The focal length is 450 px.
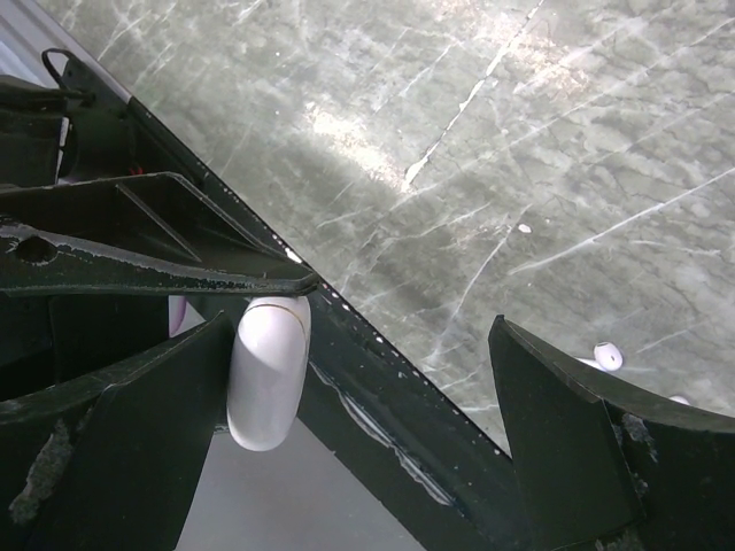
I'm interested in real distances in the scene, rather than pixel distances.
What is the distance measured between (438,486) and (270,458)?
0.165 m

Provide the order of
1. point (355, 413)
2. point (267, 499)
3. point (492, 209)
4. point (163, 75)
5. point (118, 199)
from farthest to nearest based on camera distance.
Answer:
1. point (267, 499)
2. point (163, 75)
3. point (355, 413)
4. point (492, 209)
5. point (118, 199)

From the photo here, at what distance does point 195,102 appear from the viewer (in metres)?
0.397

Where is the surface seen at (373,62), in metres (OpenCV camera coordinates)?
(-0.001, -0.152, 0.324)

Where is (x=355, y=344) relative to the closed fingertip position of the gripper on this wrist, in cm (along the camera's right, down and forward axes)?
(-1.1, 4.0, 22.0)

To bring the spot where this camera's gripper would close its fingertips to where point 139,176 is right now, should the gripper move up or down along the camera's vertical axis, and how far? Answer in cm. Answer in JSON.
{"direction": "up", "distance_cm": 5.4}

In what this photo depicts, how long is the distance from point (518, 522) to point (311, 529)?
196 millimetres

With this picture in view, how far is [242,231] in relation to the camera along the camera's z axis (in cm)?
16.8

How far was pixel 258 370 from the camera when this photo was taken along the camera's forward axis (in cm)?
13.7

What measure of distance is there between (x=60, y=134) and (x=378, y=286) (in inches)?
10.55

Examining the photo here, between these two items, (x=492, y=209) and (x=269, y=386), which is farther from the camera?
(x=492, y=209)

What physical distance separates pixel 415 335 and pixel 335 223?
4.26 inches

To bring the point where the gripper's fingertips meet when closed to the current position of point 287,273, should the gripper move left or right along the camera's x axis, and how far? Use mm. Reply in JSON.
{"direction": "left", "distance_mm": 24}

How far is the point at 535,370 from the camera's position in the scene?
0.348 feet

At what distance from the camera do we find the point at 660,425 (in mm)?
63

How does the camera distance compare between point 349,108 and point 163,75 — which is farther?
point 163,75

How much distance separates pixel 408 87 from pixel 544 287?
0.550 ft

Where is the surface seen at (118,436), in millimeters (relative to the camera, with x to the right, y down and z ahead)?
(-49, 31, 85)

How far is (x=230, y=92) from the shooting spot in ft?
1.246

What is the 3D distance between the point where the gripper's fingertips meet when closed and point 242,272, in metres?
0.042

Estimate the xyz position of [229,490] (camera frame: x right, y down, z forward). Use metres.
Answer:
(-0.151, 0.223, 0.460)

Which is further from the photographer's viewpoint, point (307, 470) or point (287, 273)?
point (307, 470)

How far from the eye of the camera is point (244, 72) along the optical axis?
371 millimetres

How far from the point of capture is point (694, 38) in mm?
247

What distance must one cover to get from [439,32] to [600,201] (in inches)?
6.06

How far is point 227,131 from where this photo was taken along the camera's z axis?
1.273 feet

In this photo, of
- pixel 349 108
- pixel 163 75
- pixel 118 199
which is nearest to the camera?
pixel 118 199
